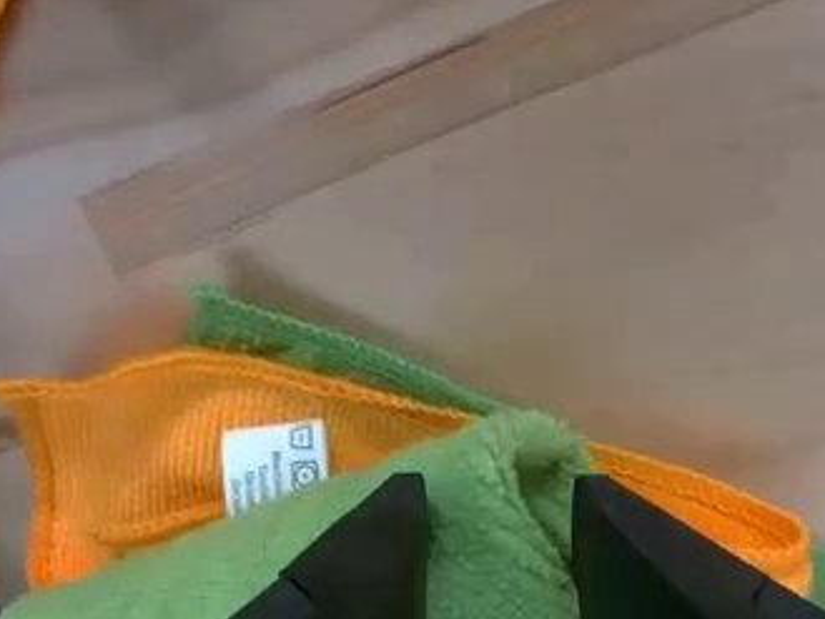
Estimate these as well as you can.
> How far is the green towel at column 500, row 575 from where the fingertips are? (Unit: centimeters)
0.8 cm
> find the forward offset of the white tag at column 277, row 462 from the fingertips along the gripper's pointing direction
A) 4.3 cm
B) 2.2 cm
A) 4.3 cm
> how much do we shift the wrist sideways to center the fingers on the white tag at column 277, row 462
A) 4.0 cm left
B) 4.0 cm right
A) 4.0 cm left
